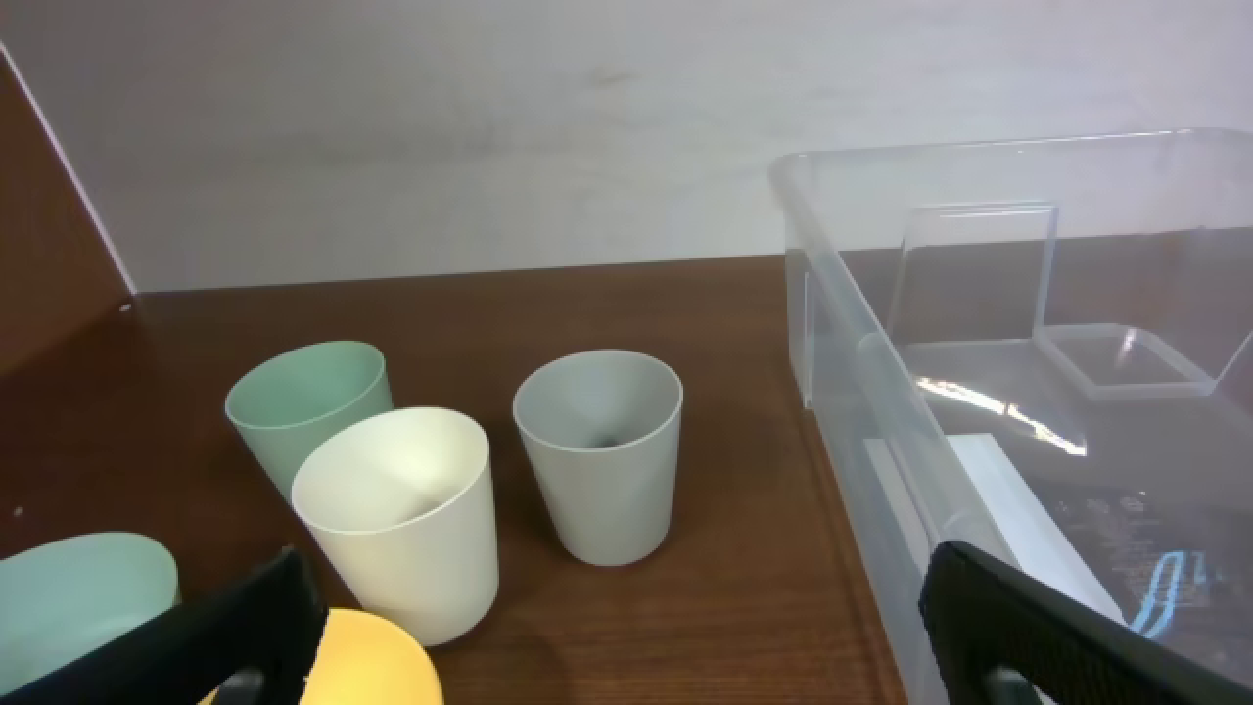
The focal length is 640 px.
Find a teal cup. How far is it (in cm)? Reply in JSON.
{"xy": [316, 390], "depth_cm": 35.4}
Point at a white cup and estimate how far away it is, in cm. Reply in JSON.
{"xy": [394, 506], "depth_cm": 30.2}
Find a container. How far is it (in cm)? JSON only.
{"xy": [1020, 282], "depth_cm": 42.8}
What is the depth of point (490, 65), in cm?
53.7
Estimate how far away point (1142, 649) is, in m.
0.062
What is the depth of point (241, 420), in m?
0.307
